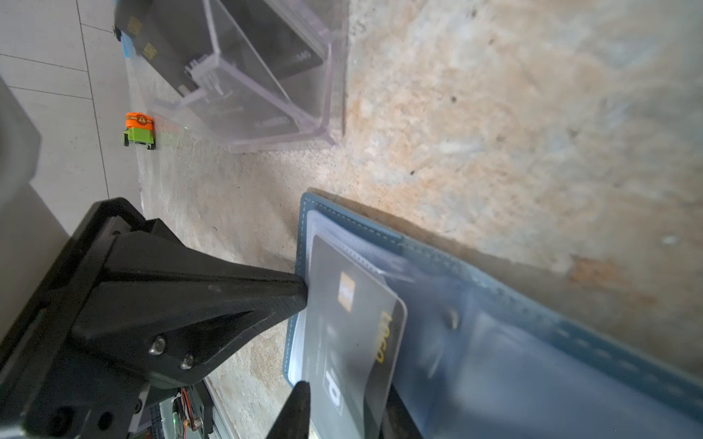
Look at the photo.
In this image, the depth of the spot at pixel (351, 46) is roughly 10.0 centimetres.
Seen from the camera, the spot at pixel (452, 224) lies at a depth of 8.0 centimetres.
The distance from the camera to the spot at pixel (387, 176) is 9.4 centimetres.
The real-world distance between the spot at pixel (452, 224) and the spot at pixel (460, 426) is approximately 5.2 centimetres.
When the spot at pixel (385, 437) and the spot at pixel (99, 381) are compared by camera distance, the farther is the spot at pixel (99, 381).
